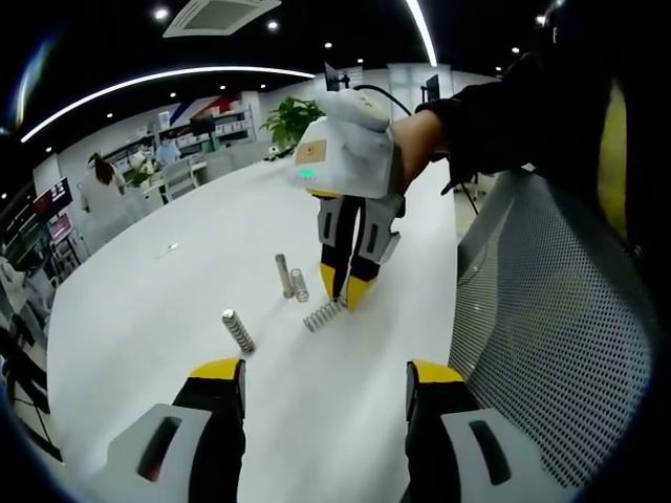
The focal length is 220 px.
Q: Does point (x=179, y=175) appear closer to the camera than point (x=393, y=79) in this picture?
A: Yes.
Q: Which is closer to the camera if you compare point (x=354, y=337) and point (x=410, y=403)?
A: Point (x=410, y=403).
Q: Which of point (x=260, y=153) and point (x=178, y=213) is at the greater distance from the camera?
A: Point (x=260, y=153).
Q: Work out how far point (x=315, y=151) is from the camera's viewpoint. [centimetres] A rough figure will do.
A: 13 centimeters.
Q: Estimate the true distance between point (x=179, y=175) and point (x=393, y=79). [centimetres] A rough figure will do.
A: 477 centimeters.
